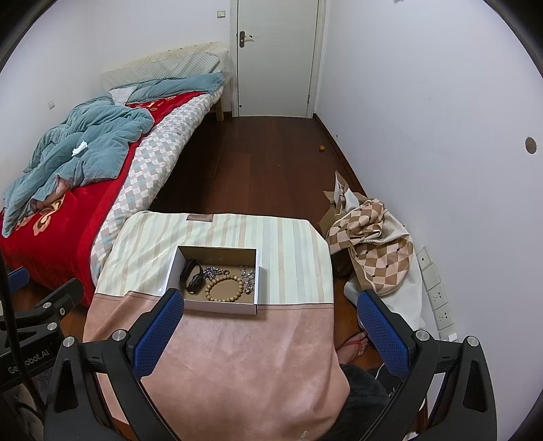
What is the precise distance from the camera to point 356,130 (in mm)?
1269

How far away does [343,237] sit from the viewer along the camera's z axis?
29.63 inches

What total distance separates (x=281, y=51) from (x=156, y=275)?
227.1cm

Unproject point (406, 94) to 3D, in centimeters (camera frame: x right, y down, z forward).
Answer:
(64.0, -63.8, 66.6)

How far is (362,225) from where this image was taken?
30.22 inches

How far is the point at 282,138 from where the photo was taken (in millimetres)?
1810

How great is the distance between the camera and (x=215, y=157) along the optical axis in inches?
61.63

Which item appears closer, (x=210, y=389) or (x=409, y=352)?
(x=409, y=352)

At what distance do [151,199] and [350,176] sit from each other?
1298 mm

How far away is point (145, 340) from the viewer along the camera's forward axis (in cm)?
6.6

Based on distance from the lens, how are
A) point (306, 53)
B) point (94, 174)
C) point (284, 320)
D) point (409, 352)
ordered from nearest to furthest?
point (409, 352)
point (284, 320)
point (94, 174)
point (306, 53)

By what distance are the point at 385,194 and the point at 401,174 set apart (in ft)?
0.62

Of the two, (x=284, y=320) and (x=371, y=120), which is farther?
(x=371, y=120)

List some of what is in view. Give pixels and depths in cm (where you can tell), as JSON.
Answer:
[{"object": "bed", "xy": [70, 194]}, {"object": "cloth-covered table", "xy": [238, 356], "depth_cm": 34.7}, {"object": "wooden bead bracelet", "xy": [225, 288]}, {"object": "black smart band", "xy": [192, 275]}, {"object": "silver chain", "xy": [214, 271]}, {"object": "shallow white cardboard box", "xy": [217, 307], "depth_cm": 36.9}]

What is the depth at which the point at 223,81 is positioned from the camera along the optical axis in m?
1.57

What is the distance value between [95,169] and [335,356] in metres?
0.97

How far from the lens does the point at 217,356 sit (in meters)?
0.34

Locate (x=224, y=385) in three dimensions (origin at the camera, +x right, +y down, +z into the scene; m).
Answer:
(-0.086, 0.290, 0.307)
